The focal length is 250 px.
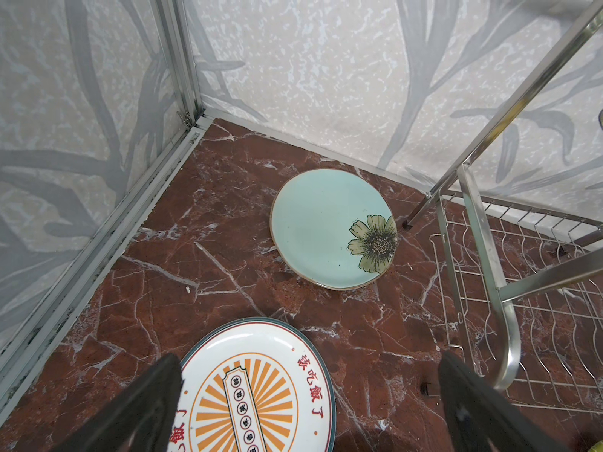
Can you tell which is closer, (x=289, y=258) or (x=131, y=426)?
(x=131, y=426)

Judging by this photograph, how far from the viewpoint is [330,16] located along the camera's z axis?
13.47 inches

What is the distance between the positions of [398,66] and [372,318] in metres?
0.34

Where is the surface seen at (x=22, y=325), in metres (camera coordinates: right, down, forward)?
(-0.346, 0.115, 0.332)

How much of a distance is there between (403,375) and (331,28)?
44.9cm

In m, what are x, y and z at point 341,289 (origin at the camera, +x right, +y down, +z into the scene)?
(0.055, 0.080, 0.340)

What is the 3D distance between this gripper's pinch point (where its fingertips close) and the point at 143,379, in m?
0.06

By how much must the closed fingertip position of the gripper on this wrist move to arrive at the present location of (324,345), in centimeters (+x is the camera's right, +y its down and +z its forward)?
(2.7, 9.3, 23.2)

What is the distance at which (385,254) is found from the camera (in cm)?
38.0

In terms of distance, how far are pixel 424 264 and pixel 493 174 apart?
0.22 metres

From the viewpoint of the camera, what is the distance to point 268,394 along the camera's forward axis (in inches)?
11.30

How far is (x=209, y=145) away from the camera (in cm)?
45.1

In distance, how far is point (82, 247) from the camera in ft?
1.27

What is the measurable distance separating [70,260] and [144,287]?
13.8 cm

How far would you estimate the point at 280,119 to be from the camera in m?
0.49

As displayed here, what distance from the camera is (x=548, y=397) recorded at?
33.4 cm

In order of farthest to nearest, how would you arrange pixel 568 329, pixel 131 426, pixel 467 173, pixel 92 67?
pixel 568 329
pixel 92 67
pixel 467 173
pixel 131 426

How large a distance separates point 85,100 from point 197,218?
18.5 cm

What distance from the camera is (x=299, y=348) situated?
0.31 m

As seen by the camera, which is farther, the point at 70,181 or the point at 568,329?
the point at 568,329

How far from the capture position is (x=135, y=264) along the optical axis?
340 mm

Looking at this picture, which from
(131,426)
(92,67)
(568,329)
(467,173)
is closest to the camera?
(131,426)

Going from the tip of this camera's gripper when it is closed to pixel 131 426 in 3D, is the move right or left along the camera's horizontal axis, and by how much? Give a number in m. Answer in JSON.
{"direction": "left", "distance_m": 0.051}

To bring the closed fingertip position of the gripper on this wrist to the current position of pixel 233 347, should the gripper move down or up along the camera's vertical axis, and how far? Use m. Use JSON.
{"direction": "down", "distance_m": 0.082}

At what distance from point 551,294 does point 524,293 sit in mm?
327

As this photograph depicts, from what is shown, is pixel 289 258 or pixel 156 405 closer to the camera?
pixel 156 405

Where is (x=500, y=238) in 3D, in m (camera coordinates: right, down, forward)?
(0.370, 0.021, 0.453)
